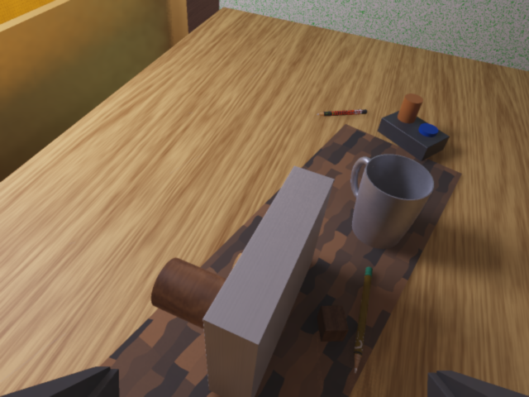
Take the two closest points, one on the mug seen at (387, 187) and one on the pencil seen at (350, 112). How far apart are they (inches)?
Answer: About 8 inches.
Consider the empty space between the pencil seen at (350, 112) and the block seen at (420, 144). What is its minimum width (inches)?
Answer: About 2 inches.
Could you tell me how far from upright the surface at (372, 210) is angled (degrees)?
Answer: About 3 deg.
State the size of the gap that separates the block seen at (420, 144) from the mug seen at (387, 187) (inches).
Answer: About 6 inches.
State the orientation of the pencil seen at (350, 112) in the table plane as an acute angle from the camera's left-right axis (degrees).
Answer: About 12 deg.
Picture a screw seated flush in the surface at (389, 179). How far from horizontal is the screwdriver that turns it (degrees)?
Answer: About 3 deg.
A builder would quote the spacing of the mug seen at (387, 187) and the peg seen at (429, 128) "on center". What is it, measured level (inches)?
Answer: About 9 inches.
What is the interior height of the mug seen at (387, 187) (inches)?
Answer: About 4 inches.
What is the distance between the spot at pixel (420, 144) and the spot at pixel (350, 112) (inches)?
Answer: About 6 inches.
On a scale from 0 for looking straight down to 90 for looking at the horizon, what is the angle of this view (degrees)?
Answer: About 45 deg.
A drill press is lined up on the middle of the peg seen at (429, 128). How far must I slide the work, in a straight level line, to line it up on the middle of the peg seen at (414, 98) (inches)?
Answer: About 2 inches.
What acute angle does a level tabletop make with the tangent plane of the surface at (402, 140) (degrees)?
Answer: About 90 deg.
